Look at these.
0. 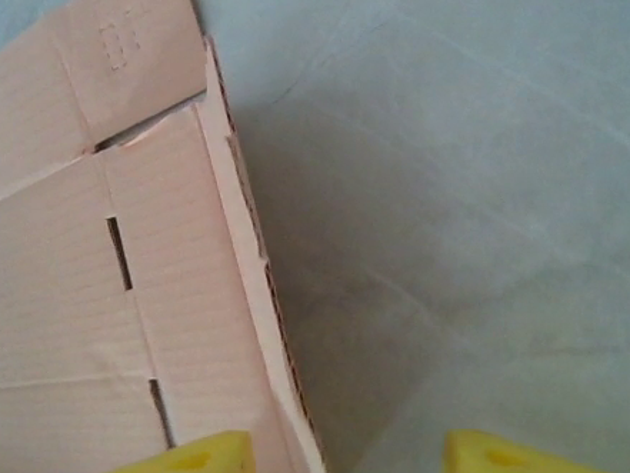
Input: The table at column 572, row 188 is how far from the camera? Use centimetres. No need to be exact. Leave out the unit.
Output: 9
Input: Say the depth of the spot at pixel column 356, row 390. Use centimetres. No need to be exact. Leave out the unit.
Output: 12
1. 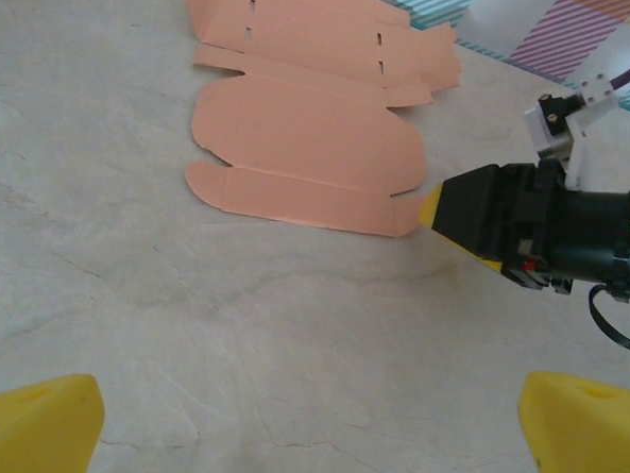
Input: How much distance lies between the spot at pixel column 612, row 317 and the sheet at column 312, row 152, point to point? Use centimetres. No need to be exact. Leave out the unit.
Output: 32
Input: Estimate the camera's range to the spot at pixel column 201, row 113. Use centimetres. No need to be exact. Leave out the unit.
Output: 35
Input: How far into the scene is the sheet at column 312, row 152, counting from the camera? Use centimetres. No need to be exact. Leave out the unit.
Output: 37
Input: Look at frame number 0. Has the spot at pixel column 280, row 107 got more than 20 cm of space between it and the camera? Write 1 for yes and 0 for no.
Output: 0
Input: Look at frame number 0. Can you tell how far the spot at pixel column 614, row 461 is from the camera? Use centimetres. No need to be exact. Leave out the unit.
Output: 9
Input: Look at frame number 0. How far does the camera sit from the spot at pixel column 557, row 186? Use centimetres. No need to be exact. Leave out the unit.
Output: 9
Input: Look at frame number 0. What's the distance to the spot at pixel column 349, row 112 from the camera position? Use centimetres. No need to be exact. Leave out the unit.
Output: 11
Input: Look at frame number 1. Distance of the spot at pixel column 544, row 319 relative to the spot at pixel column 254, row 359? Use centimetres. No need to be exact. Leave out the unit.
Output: 26
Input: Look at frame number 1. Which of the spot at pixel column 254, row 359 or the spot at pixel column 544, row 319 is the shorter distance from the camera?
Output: spot at pixel column 254, row 359
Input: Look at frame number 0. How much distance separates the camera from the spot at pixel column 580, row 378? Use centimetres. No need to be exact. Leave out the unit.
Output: 9
